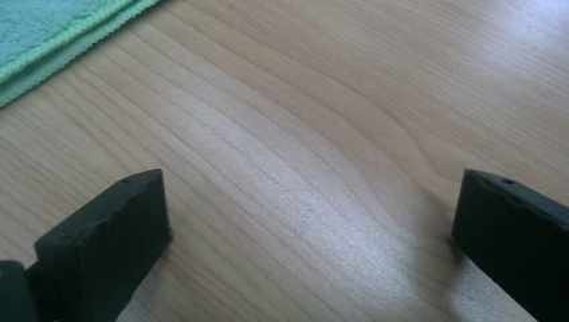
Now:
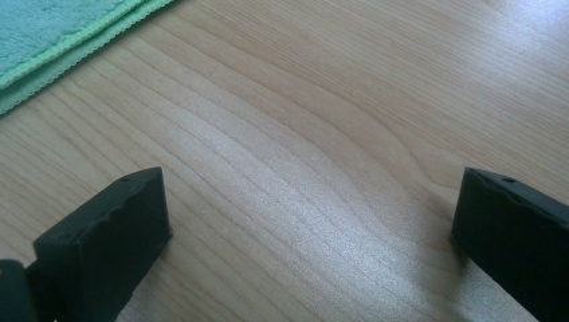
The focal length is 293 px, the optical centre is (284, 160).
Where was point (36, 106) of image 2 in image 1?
[48, 91]
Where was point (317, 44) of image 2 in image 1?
[328, 35]
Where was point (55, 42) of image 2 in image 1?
[66, 26]
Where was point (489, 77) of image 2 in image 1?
[499, 72]
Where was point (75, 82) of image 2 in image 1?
[86, 67]
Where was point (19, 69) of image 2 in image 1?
[31, 53]
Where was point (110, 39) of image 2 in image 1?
[121, 25]
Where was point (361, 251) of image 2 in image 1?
[368, 241]
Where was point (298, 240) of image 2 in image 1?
[307, 229]
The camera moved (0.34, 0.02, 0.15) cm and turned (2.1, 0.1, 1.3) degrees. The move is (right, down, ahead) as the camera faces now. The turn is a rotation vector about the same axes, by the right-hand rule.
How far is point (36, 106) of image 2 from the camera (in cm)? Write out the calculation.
In image 1: (48, 91)
Lens distortion: small
With the camera's turn undone = (48, 91) rotated by (-2.1, -0.1, -1.3) degrees = (48, 107)
Disparity in x = 48 - 36 = 12 px
Pixels from centre = 48 - 284 = -236 px
Depth = (focal length × move right - pixels from centre × move ahead) / disparity = (293 × 0.34 - (-236) × 0.15) / 12 = (99.62 - (-35.4)) / 12 = 135.02 / 12 = 11.3 cm
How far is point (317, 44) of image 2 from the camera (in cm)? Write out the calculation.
In image 1: (328, 35)
Lens distortion: small
With the camera's turn undone = (328, 35) rotated by (-2.1, -0.1, -1.3) degrees = (324, 47)
Disparity in x = 324 - 317 = 7 px, too small to triangulate
Depth by eye ≈ 13.4 cm
